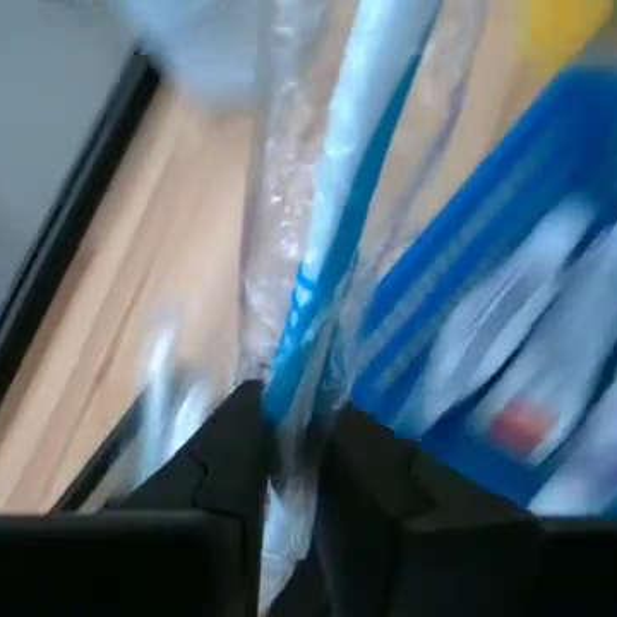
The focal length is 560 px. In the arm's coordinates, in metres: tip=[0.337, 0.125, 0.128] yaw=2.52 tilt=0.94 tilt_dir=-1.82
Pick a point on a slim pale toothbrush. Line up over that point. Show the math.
Slim pale toothbrush: at (341, 225)
Spot straight below the gripper: (412, 507)
Error right in the image ≈ 0.023 m (as if seen from straight overhead; perspective puts the point's pixel left of the landing spot)
Error up in the image ≈ 0.015 m
Image right, in the arm's axes = (cos(yaw), sin(yaw)) = (cos(2.52), sin(2.52)) = (-0.813, 0.582)
Image up, in the arm's axes = (-sin(yaw), cos(yaw)) = (-0.582, -0.813)
Move = error right × image right + error up × image up = 0.023 × (-0.813, 0.582) + 0.015 × (-0.582, -0.813) = (-0.027, 0.001) m
Target = tip + move = (0.337, 0.125) + (-0.027, 0.001) = (0.310, 0.126) m
Distance to move = √((-0.027)² + 0.001²) = 0.027 m
Lined up already (within 0.02 m)? 0.027 ≥ 0.02, so no
